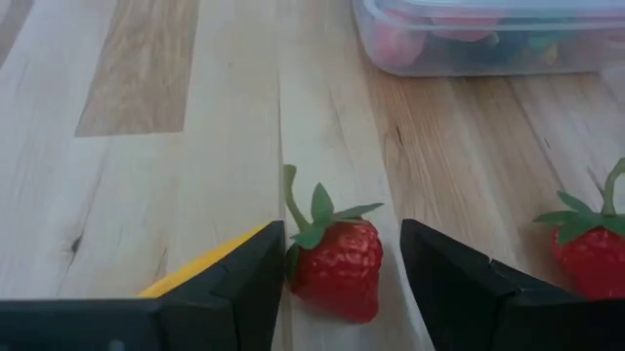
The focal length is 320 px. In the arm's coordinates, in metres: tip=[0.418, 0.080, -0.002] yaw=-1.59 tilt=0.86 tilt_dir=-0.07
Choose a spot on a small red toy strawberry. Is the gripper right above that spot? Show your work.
Small red toy strawberry: at (335, 263)
Going straight down, the gripper lands at: (344, 231)
Gap right in the picture ≈ -0.005 m
Gap up in the picture ≈ -0.014 m
Picture right, in the arm's axes = (cos(yaw), sin(yaw)) = (cos(-1.59), sin(-1.59)) = (-0.019, -1.000)
Picture up, in the arm's axes = (-sin(yaw), cos(yaw)) = (1.000, -0.019)
Move = gap right * picture right + gap up * picture up = -0.005 * (-0.019, -1.000) + (-0.014) * (1.000, -0.019) = (-0.014, 0.005) m
Goal = tip + move = (0.418, 0.080) + (-0.014, 0.005) = (0.404, 0.085) m
Distance to move = sqrt((-0.014)^2 + 0.005^2) = 0.015 m
Lined up (within 0.02 m)? 0.015 < 0.02, so yes
